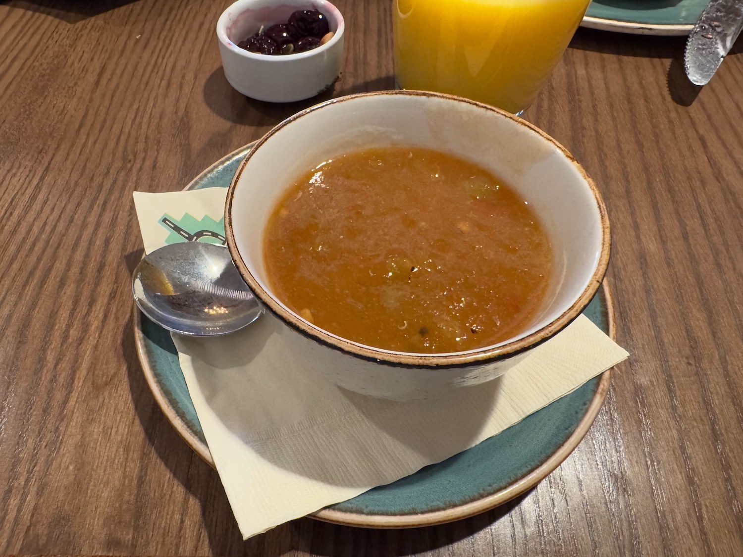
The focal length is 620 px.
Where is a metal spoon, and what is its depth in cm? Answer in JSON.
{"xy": [194, 290], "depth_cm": 23.5}
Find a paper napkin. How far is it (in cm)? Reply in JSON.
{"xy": [328, 422], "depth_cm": 20.8}
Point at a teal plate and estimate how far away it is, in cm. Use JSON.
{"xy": [428, 483], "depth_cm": 19.6}
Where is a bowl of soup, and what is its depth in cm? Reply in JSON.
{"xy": [415, 239], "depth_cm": 22.0}
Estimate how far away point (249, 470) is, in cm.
19.5
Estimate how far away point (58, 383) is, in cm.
23.5
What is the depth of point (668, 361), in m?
0.252
